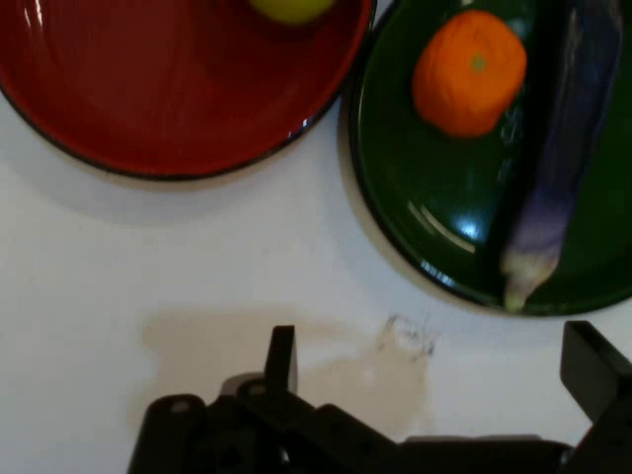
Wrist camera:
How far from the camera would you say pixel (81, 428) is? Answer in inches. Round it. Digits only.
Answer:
15
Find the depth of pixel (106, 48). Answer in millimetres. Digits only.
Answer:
395
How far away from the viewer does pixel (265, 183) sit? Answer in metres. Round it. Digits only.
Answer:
0.39
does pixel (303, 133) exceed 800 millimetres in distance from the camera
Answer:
No
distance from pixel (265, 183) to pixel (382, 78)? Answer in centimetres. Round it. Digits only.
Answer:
10
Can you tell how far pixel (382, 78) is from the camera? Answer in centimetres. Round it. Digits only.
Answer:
37
